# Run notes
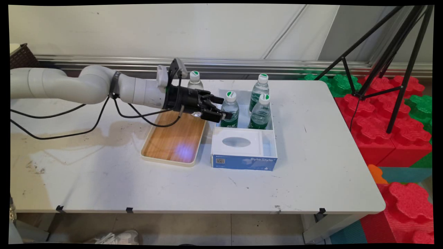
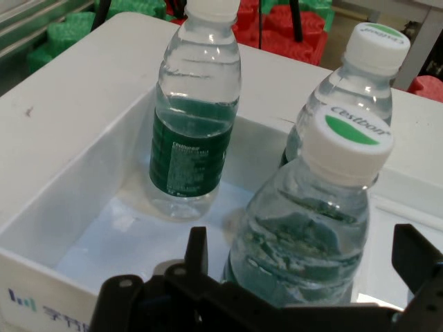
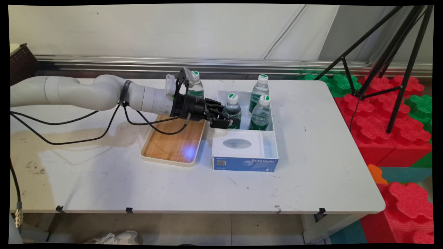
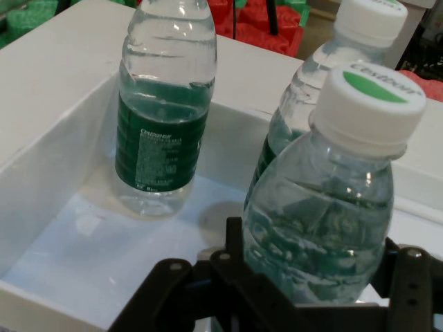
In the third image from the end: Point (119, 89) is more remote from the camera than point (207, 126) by 202 millimetres.
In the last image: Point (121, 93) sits 264 millimetres from the camera.
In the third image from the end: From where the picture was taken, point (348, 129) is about 156 millimetres away.
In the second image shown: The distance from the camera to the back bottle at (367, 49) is 229 millimetres.
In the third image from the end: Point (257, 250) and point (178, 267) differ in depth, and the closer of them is point (178, 267).
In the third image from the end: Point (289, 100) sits 539 millimetres from the camera.
